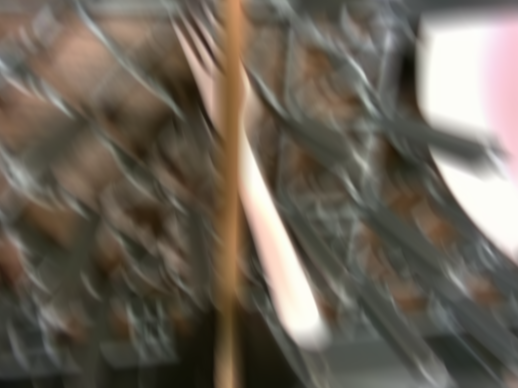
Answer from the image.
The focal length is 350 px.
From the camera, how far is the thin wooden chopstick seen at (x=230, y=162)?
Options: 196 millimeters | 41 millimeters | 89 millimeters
89 millimeters
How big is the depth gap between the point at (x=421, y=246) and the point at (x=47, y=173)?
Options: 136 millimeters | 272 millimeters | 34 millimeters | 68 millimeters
68 millimeters
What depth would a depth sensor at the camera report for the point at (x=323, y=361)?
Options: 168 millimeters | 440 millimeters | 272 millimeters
168 millimeters
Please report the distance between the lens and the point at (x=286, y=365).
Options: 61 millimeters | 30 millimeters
61 millimeters
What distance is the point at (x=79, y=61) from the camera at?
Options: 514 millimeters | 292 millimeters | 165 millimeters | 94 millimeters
165 millimeters
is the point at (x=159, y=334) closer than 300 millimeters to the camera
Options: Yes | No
Yes
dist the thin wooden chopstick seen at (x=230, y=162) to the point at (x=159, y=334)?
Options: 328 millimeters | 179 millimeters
179 millimeters
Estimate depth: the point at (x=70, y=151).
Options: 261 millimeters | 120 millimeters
120 millimeters
